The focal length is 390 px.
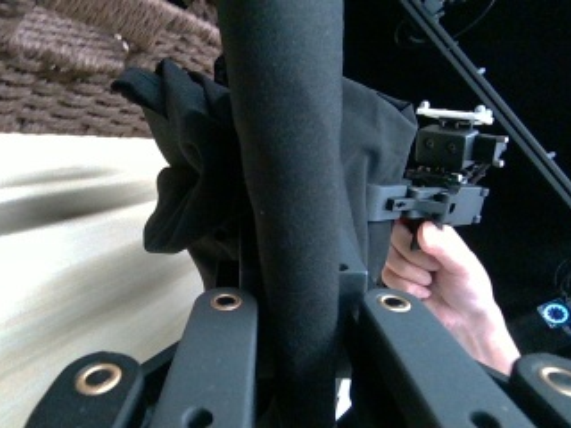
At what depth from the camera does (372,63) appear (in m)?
1.292

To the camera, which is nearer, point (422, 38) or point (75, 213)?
point (75, 213)

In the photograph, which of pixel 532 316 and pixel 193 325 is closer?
pixel 193 325

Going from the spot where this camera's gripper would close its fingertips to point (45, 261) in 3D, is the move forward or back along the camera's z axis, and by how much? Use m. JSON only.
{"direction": "forward", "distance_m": 0.082}

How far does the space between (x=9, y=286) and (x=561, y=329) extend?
1.479m

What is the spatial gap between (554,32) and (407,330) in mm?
1313

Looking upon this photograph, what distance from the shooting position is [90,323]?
19.4 cm

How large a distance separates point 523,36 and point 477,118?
1019 mm

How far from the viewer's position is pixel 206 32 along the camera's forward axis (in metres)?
0.268

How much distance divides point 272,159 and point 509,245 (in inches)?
53.88

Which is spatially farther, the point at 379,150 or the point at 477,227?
the point at 477,227

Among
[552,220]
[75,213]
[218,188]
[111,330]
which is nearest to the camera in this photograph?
[218,188]

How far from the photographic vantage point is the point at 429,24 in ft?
3.781

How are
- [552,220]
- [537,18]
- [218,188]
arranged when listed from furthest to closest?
[552,220]
[537,18]
[218,188]

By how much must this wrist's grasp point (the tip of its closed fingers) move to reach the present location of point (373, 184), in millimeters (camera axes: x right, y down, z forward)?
(55, -25, 136)

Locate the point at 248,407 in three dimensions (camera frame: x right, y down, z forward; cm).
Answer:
(-0.5, 2.5, 5.0)

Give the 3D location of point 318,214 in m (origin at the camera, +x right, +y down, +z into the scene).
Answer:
(0.005, 0.000, 0.066)

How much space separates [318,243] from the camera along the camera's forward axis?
6.8cm

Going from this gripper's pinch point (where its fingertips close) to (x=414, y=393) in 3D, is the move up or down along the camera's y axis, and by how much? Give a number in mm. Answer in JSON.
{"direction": "down", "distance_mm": 17}

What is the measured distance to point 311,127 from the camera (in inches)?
2.42

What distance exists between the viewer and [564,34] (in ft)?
3.507

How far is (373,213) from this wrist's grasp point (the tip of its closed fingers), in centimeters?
15.3

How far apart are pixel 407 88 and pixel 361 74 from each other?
0.159m

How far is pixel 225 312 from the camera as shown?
0.233 feet

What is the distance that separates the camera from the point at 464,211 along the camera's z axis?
11.21 inches

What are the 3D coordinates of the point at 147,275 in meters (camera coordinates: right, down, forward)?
(-0.091, 0.041, 0.247)

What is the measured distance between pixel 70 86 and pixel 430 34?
1.162 metres
